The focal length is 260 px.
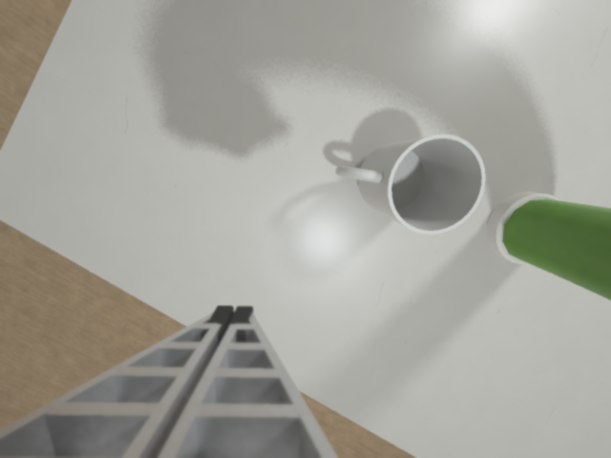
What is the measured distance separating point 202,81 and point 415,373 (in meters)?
0.477

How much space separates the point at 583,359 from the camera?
15.40 inches

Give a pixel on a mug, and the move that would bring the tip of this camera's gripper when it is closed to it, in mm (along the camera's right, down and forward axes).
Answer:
(422, 181), offset (168, -95, 205)

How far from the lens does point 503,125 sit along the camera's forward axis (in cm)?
30.0

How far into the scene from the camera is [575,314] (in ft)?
1.214

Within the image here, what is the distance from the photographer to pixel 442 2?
26.6 centimetres

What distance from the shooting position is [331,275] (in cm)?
33.8

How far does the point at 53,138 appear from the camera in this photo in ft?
0.927

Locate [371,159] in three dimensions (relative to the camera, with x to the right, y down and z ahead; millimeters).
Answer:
(71, -74, 275)

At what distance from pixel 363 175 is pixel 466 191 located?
0.097 metres

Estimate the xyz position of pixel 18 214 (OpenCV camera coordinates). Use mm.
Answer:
(-336, -17, 301)

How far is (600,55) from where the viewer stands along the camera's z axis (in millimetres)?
286

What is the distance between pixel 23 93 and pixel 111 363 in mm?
1279

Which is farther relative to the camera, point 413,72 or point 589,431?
point 589,431

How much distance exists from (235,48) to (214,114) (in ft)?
0.231

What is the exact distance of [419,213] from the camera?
27.7cm

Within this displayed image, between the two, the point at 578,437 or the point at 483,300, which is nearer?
the point at 483,300

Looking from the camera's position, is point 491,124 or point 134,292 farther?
point 134,292
